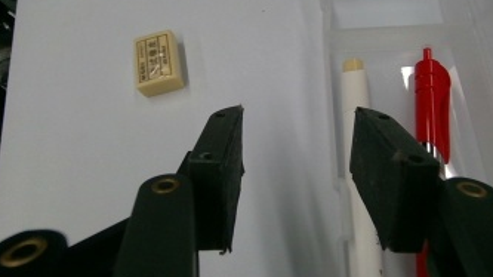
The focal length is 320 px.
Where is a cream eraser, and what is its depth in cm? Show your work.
Location: (159, 65)
Edge pixels: (136, 67), (178, 59)
Size in pixels = sqrt((178 - 136)^2 + (67 - 59)^2) = 43 px
Real size: about 2.3 cm
Depth = focal length * real size / size in pixels = 320 * 2.3 / 43 = 17.1 cm
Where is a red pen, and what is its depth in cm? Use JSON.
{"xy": [433, 82], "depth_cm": 15.2}
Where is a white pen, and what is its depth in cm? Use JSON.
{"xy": [363, 246], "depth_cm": 12.7}
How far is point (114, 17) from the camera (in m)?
0.208
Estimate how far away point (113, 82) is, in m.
0.187
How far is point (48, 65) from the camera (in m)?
0.198
